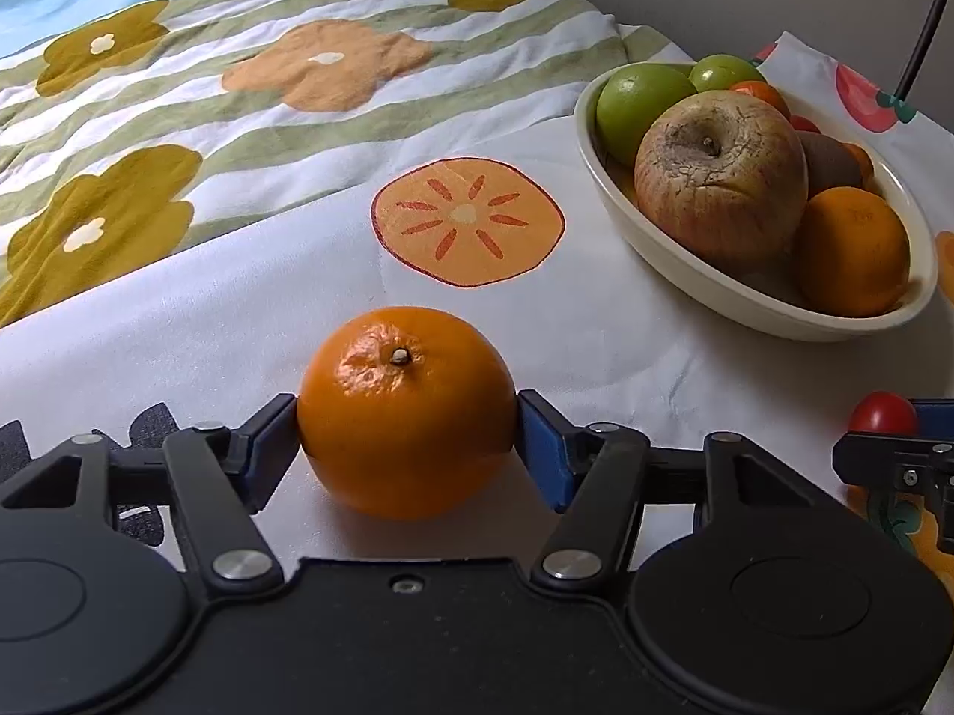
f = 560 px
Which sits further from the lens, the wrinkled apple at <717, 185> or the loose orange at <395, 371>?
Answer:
the wrinkled apple
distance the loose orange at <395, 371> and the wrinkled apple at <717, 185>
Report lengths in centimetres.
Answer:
approx. 12.6 centimetres
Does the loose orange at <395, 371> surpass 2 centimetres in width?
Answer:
yes
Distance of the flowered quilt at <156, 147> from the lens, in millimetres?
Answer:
approx. 603 millimetres
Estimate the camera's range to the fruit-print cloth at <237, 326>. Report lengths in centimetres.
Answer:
approx. 20.7 centimetres
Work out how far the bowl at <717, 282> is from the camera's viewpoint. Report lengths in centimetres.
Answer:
approx. 17.1 centimetres
